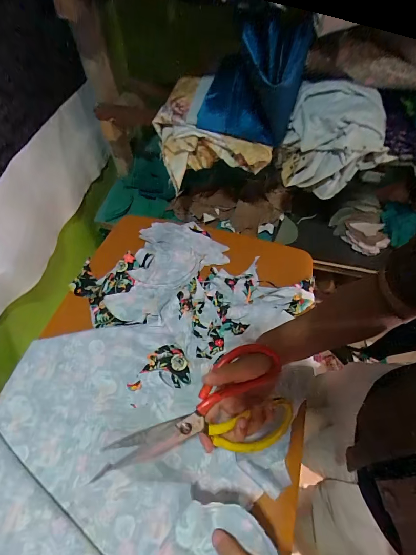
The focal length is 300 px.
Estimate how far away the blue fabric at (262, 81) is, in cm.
58.4
